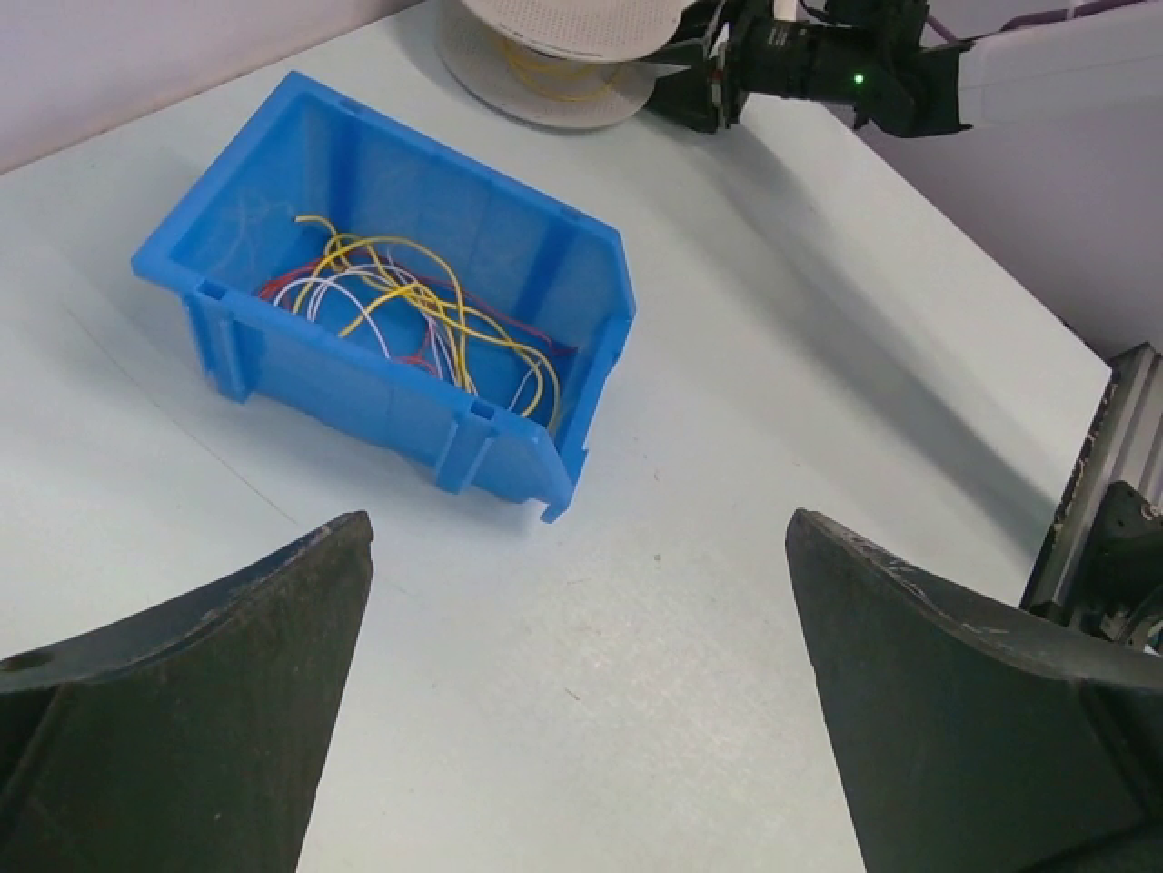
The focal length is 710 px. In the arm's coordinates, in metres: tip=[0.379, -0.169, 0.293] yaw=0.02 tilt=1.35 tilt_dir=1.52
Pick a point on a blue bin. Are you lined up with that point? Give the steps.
Blue bin: at (347, 390)
Where the gripper would land, going straight down: (430, 688)
Gap right in the image ~ -0.063 m
Gap up in the image ~ 0.141 m
Image right, in the arm's axes = (cos(yaw), sin(yaw)) = (cos(0.02), sin(0.02)) = (1.000, 0.020)
Image up, in the arm's axes = (-sin(yaw), cos(yaw)) = (-0.020, 1.000)
Move = gap right * image right + gap up * image up = -0.063 * (1.000, 0.020) + 0.141 * (-0.020, 1.000) = (-0.066, 0.140) m
New position = tip + move = (0.379, -0.169) + (-0.066, 0.140) = (0.313, -0.029) m
Length of the move = sqrt((-0.066)**2 + 0.140**2) = 0.155 m
Lined up (within 0.02 m)? 0.155 >= 0.02, so no
